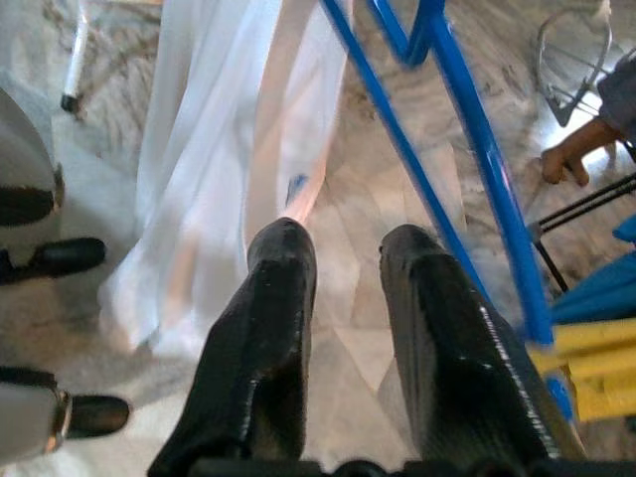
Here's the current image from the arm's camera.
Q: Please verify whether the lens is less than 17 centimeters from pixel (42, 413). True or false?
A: false
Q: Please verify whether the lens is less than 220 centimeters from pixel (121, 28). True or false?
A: true
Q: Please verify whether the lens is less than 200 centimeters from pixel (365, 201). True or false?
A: true
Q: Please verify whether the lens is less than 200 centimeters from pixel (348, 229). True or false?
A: true
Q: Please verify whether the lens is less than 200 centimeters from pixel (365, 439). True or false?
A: true
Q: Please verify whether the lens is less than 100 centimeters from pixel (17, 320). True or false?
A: true
